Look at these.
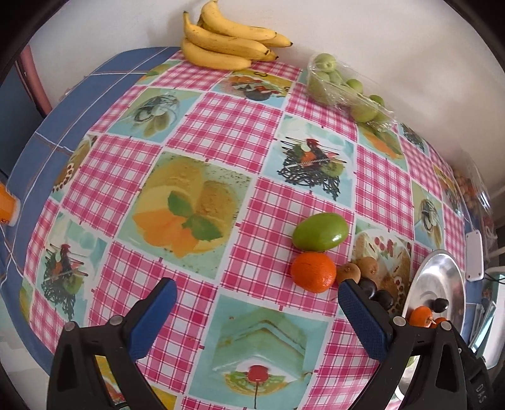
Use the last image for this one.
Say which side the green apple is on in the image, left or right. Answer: right
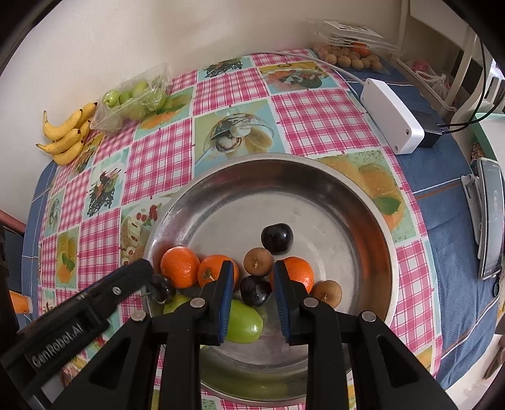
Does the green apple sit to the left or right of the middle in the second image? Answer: left
